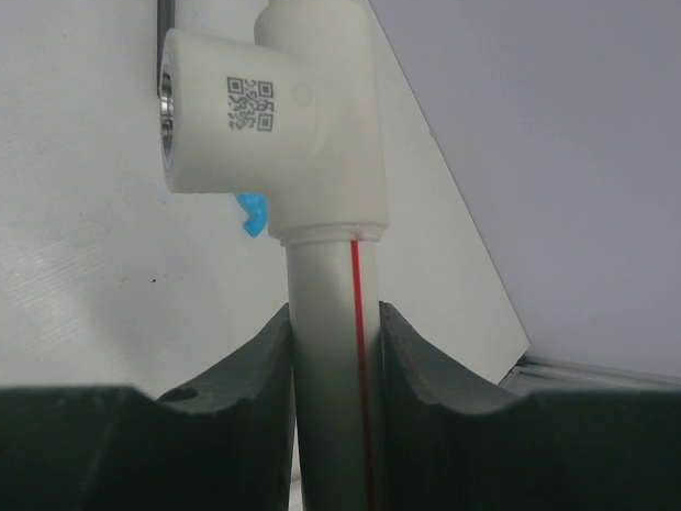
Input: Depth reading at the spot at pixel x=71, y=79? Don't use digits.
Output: four hundred twenty-six millimetres
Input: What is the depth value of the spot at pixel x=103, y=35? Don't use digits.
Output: four hundred forty-four millimetres
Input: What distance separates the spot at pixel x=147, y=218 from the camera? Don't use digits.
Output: four hundred fifty millimetres
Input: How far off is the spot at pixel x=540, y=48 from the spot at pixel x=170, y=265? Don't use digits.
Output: four hundred eighty-three millimetres
